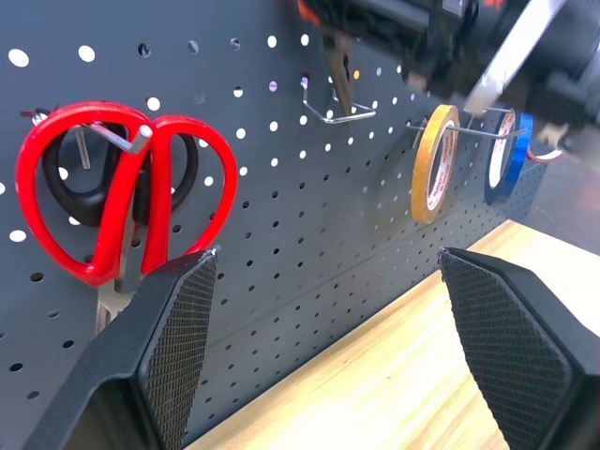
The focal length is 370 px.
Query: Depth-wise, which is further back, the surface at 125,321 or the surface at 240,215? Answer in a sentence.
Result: Between the surface at 125,321 and the surface at 240,215, the more distant from the lens is the surface at 240,215.
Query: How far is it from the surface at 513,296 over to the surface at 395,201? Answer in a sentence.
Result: As the crow flies, the surface at 513,296 to the surface at 395,201 is 29.0 centimetres.
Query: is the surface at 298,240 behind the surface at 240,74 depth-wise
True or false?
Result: True.
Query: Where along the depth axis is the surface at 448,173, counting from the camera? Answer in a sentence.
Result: The surface at 448,173 is at a depth of 36.9 centimetres.
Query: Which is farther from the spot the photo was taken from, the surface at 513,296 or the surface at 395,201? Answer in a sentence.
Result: Of the surface at 513,296 and the surface at 395,201, the more distant from the viewpoint is the surface at 395,201.
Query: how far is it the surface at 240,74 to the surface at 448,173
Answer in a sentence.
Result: Taking depth into account, the surface at 240,74 and the surface at 448,173 are 25.3 centimetres apart.
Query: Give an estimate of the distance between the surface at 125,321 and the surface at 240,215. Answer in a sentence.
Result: Between the surface at 125,321 and the surface at 240,215, the distance is 16.7 centimetres.
